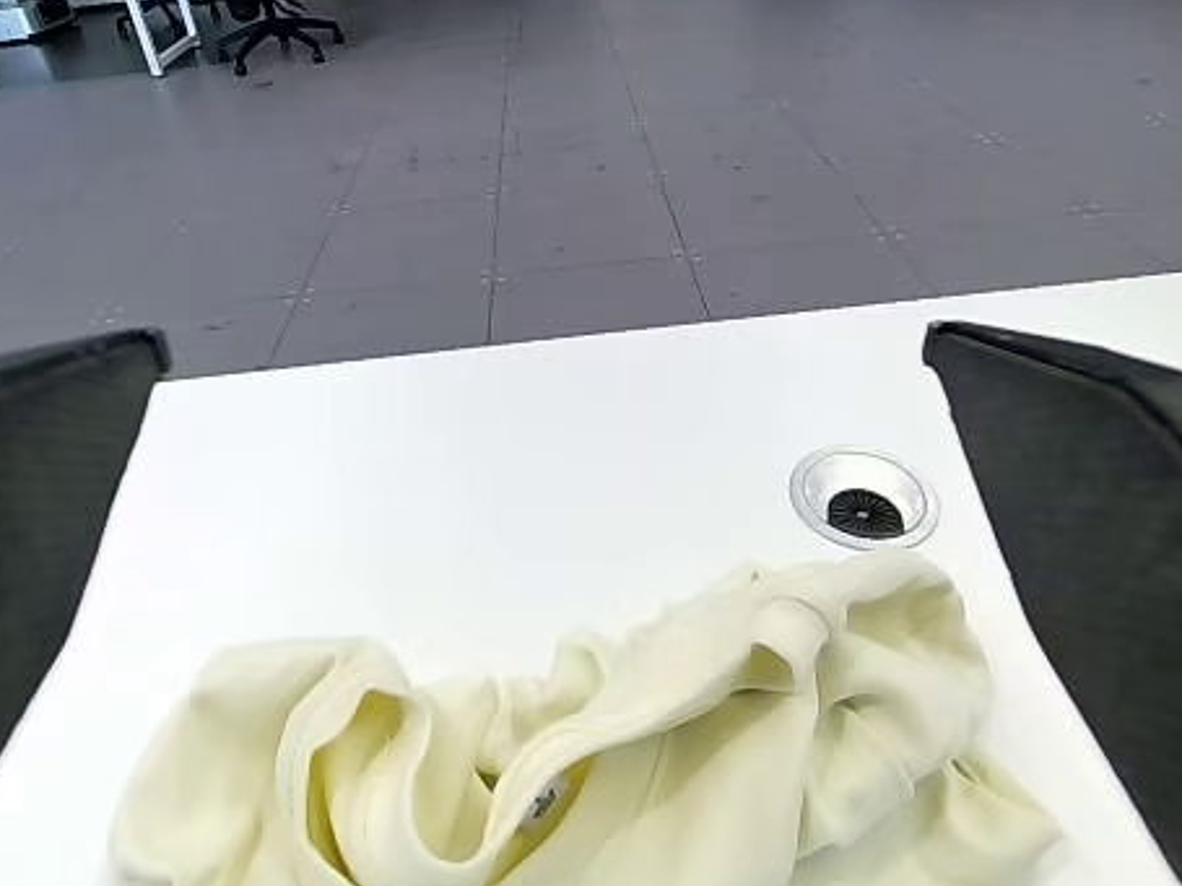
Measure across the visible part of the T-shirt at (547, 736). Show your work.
Physical size ≈ 29.4 cm
Endpoints: (154, 736), (975, 736)
Size in the image = 975 − 154 = 821 px
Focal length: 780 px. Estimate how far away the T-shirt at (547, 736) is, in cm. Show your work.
Distance from the camera = focal length × physical size / size in the image = 780 × 29.4 / 821 = 27.9 cm
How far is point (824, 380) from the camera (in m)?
0.44
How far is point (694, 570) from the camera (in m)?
0.34
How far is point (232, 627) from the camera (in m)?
0.34
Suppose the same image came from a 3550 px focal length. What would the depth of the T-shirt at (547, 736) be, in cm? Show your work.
Distance from the camera = focal length × physical size / size in the image = 3550 × 29.4 / 821 = 127.1 cm
